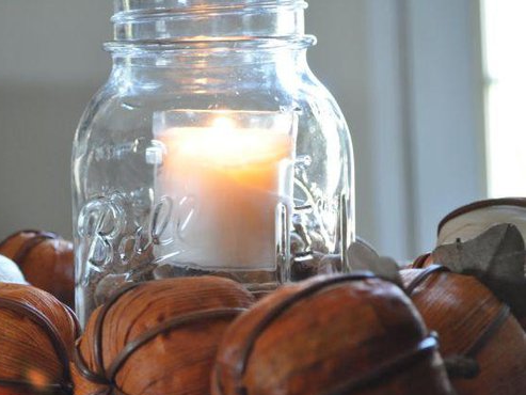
Looking at the white pillar candle located at [223, 187], how wide is it? (Unit: cm) Round it. Answer: 5 centimeters.
Of the white pillar candle located at [223, 187] and the orange wooden pumpkin located at [330, 383], which lies nearer to the camera? Answer: The orange wooden pumpkin.
need distance the dried leaf located at [372, 262] to the orange wooden pumpkin located at [330, 383]
(Unit: cm) Round it. Answer: 6 centimeters.
